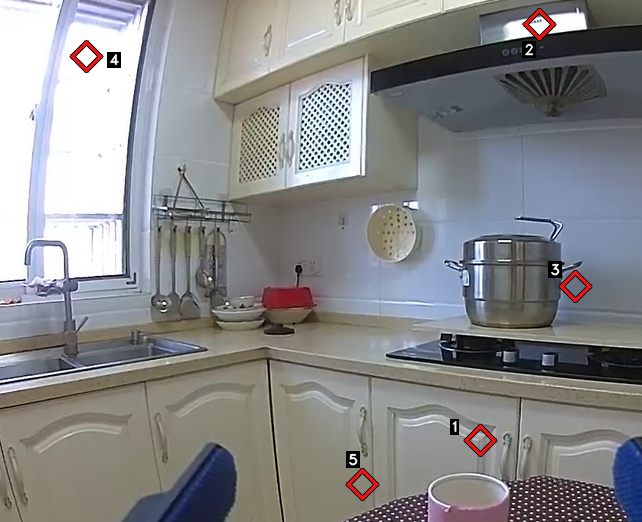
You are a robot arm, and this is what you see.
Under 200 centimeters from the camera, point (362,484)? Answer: yes
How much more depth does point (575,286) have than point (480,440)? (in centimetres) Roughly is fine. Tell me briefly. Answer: by 29 centimeters
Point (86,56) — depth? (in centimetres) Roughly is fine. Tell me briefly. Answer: 137 centimeters from the camera.
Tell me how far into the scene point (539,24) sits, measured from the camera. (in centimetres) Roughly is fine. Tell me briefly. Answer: 95 centimeters or so.
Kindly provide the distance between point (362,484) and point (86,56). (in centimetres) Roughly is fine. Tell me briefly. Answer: Around 161 centimeters.
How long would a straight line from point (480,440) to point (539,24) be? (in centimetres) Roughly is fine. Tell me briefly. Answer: Straight line: 99 centimeters.
